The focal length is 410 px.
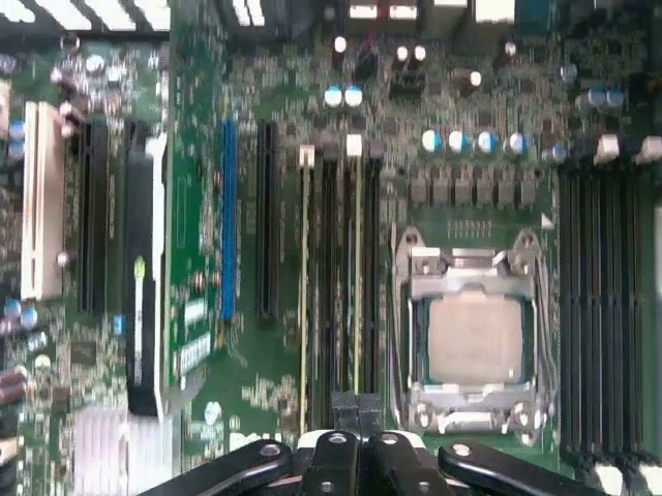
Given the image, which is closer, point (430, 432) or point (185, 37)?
point (185, 37)

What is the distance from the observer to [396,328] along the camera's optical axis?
0.191 m

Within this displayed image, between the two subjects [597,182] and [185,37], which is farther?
[597,182]

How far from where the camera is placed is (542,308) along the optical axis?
7.57 inches

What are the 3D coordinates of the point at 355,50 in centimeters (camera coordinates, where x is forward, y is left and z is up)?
(19.4, -1.2, 9.7)

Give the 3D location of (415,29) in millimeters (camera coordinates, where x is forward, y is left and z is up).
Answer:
(191, -40, 105)

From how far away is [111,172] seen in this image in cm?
19.3

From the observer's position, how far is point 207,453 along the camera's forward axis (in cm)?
19.1

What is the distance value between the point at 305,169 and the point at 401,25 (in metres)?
0.084

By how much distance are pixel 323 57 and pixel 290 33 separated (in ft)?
0.063

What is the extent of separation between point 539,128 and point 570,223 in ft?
0.159

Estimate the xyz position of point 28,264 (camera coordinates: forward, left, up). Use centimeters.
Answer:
(17.6, 13.1, -0.4)

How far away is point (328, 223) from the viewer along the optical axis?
0.192m

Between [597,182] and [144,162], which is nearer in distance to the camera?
[144,162]

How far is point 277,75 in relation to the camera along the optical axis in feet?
0.643

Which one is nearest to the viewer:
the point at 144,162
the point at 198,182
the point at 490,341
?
the point at 144,162

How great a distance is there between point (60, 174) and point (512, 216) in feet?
0.699

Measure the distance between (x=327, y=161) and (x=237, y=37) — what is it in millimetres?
77

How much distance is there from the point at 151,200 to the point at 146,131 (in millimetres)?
84

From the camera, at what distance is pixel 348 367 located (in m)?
0.190

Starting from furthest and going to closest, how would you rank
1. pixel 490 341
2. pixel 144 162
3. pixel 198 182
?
pixel 490 341 → pixel 198 182 → pixel 144 162

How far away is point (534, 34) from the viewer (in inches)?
7.80

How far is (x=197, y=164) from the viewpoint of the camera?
14.5cm
